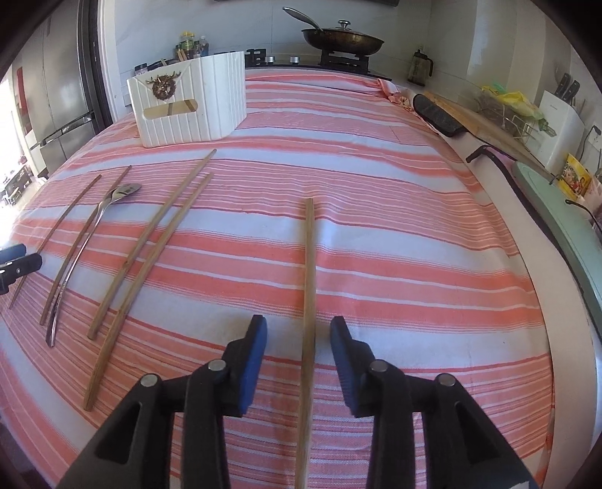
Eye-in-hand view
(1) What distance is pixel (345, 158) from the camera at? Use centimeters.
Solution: 24 cm
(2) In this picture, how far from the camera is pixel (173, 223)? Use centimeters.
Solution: 17 cm
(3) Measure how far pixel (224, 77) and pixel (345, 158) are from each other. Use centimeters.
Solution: 19 cm
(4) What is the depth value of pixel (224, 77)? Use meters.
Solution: 0.21 m
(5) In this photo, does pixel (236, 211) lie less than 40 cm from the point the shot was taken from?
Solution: yes
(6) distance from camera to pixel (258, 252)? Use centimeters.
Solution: 16 cm
